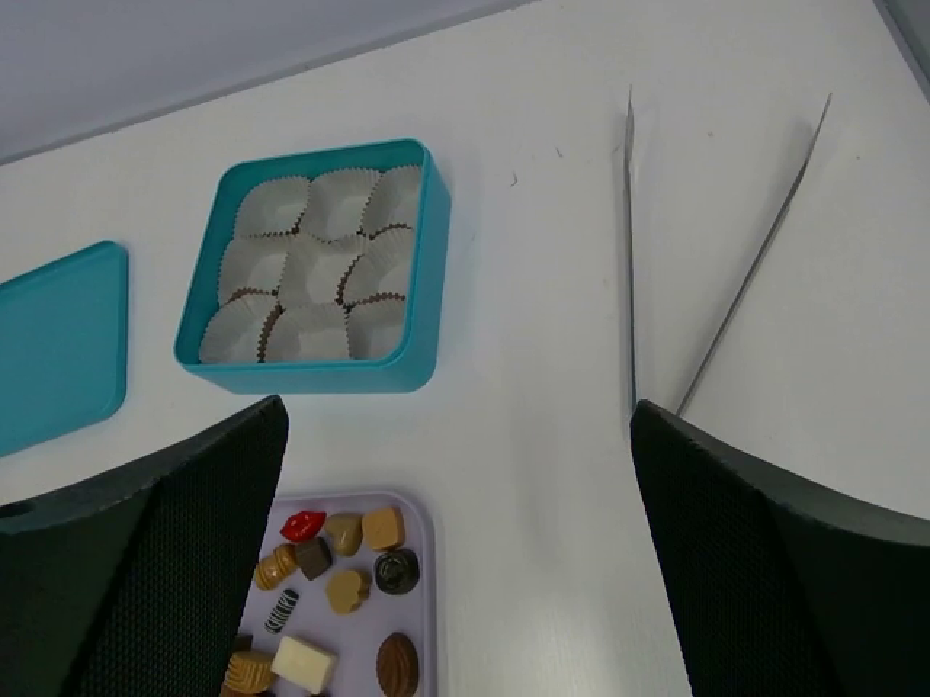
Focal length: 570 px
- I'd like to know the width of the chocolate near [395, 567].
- 27 mm
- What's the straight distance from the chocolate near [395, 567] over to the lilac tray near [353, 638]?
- 54 mm
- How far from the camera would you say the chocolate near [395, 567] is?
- 349 mm
